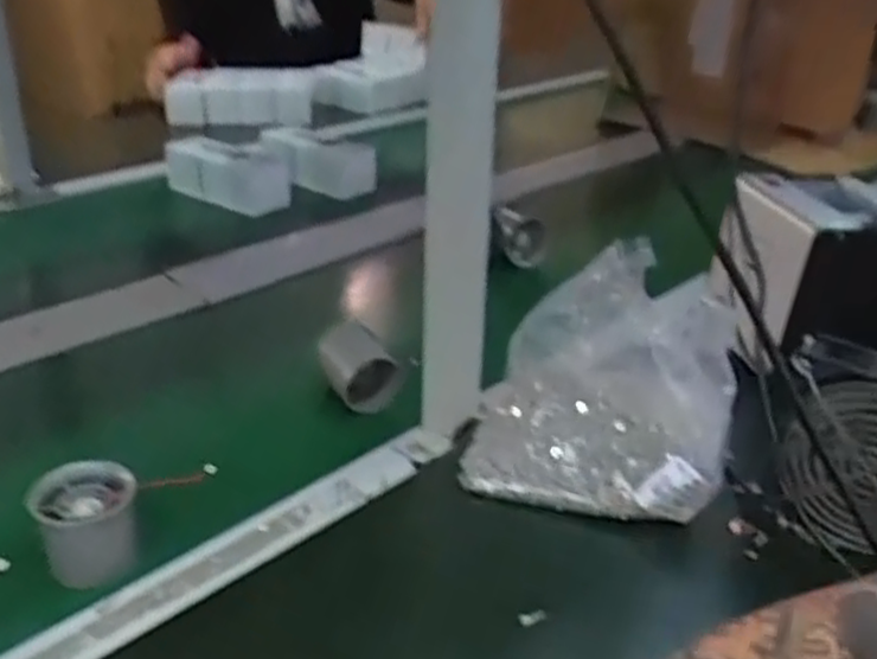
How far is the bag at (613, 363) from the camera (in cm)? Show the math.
Endpoints: (620, 240), (620, 520)
True span: about 20.0 cm
Span in the image = 520 - 240 = 280 px
Focal length: about 870 px
Distance = focal length * true span / span in the image = 870 * 20.0 / 280 = 62.1 cm
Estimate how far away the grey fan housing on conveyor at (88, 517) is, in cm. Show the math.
Endpoints: (80, 460), (80, 588)
True span: about 7.6 cm
Span in the image = 588 - 460 = 128 px
Distance = focal length * true span / span in the image = 870 * 7.6 / 128 = 51.7 cm
